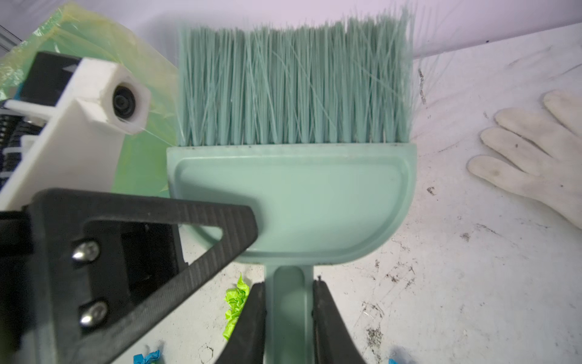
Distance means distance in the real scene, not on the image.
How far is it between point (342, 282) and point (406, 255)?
0.258 feet

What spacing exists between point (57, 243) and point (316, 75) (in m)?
0.122

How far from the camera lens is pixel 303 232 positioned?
0.313 feet

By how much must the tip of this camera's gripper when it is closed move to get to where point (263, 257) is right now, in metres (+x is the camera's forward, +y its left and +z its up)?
(0.000, 0.010, 0.015)

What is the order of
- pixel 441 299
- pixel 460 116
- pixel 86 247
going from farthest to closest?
1. pixel 460 116
2. pixel 441 299
3. pixel 86 247

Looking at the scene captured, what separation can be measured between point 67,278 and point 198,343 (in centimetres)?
27.6

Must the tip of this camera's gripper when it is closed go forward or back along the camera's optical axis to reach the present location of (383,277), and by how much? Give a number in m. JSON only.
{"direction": "forward", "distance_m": 0.138}

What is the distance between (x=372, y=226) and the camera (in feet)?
0.308

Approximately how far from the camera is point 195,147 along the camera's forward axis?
0.100 meters

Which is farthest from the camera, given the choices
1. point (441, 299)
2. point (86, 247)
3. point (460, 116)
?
point (460, 116)

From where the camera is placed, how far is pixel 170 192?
102 millimetres

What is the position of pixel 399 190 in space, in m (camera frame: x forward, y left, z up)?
(0.095, -0.052, -0.006)

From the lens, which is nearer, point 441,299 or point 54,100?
point 54,100

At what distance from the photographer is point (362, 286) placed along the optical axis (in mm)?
236

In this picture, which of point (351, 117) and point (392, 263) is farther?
point (392, 263)

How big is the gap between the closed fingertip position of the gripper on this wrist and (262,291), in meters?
0.014

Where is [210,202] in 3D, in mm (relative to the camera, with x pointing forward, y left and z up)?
(95, 36, -11)

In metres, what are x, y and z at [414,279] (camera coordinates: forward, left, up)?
(0.220, -0.137, -0.104)

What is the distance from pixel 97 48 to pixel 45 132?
159 mm

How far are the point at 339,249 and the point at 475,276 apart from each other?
0.206m

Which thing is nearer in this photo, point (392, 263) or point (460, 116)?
point (392, 263)

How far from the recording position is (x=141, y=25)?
406mm

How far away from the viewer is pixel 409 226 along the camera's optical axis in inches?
9.57

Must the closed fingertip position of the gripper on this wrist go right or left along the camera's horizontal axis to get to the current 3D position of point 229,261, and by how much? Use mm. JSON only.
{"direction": "left", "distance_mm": 26}

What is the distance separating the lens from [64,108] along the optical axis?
0.337ft

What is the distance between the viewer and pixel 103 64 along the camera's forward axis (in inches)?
4.39

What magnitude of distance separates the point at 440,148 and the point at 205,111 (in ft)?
0.957
